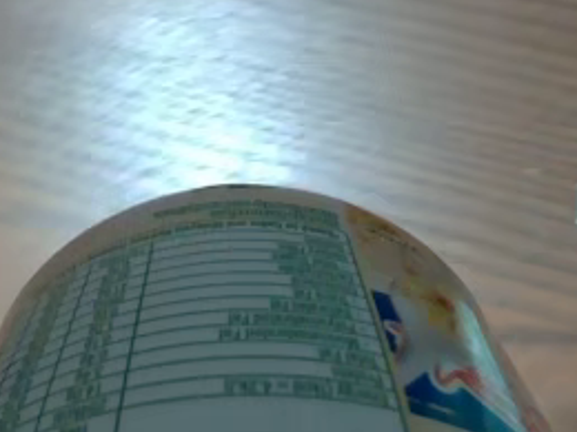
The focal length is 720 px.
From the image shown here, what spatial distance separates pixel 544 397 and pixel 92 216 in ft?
0.56

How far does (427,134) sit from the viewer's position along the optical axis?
0.20 meters

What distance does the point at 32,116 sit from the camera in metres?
0.21

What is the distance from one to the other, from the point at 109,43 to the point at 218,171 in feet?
0.16

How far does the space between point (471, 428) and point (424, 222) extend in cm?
16.1

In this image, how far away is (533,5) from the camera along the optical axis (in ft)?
0.58

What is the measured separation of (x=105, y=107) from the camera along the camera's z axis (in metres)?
0.20

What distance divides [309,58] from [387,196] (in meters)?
0.05

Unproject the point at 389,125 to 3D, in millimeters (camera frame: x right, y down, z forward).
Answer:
(27, -25, 200)

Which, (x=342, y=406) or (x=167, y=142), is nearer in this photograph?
(x=342, y=406)

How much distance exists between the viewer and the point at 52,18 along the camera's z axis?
18.8 centimetres

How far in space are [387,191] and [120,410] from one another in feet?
0.54

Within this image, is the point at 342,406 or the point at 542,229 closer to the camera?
the point at 342,406

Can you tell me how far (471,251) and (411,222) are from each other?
21mm

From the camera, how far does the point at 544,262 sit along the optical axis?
0.741 feet

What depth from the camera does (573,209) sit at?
0.698 ft

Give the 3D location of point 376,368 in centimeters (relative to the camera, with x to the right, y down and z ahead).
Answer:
(0.7, 1.3, 6.3)

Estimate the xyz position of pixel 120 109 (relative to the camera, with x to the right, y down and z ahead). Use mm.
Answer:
(-48, -30, 203)

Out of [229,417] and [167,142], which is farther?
[167,142]

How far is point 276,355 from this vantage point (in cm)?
6.1

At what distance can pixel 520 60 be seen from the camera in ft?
0.61
